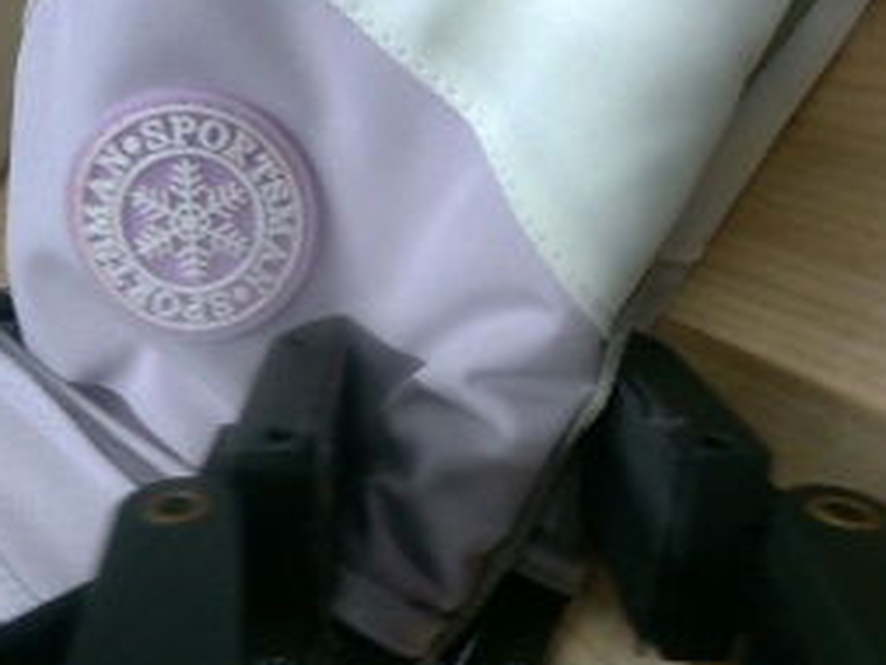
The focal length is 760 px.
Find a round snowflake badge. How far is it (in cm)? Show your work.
Pixel: (190, 204)
Edges: (108, 126), (281, 299)
Size in the image = √((281 - 108)² + (299 - 126)²) = 245 px
Physical size ≈ 2.7 cm
Distance from the camera = focal length · physical size / size in the image = 760 · 2.7 / 245 = 8.4 cm
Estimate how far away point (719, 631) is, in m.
0.072
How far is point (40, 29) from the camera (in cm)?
8.6
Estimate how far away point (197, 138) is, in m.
0.086
